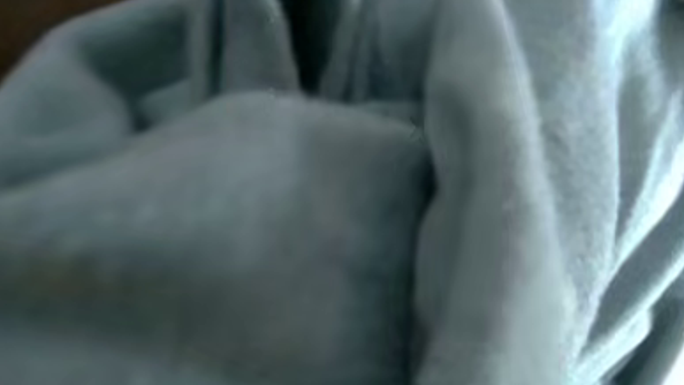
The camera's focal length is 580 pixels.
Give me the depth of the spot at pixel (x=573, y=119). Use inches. The z-distance from the camera to the spot at pixel (x=573, y=119) is 3.0 inches.
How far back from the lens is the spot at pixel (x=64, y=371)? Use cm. Looking through the camera, the spot at pixel (x=64, y=371) is about 7.0 centimetres away.
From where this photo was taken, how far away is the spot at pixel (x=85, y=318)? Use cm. From the viewpoint of this photo, the spot at pixel (x=85, y=318) is 7.0 centimetres away.
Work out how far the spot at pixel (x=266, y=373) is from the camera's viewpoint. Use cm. The spot at pixel (x=266, y=373) has a depth from the camera of 6.9 centimetres.
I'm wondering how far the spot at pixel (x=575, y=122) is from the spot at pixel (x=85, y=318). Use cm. Measured point to point, the spot at pixel (x=85, y=318) and the spot at pixel (x=575, y=122) are 6.7 centimetres apart.
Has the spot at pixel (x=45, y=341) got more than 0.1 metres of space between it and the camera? nope
